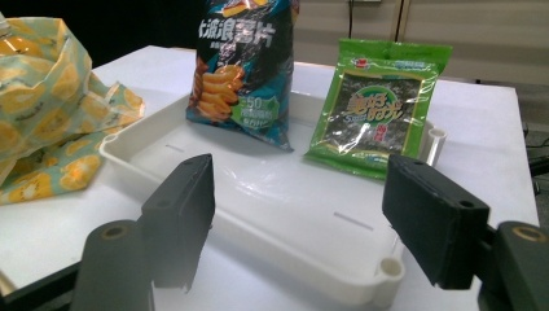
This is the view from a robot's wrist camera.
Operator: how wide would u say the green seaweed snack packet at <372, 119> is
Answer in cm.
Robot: 10.3 centimetres
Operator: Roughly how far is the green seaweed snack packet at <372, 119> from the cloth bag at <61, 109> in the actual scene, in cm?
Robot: 35.9 centimetres
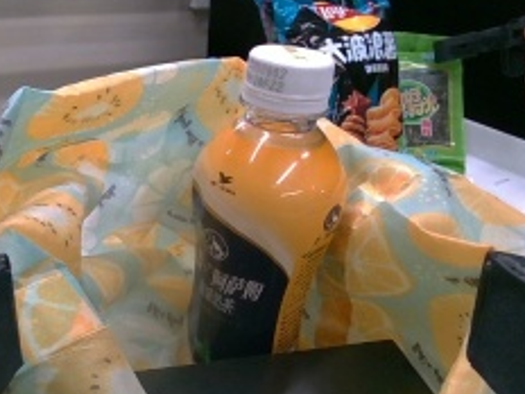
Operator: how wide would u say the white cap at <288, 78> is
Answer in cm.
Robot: 2.8 centimetres
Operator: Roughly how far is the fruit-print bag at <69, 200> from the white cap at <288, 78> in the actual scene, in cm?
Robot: 8.2 centimetres
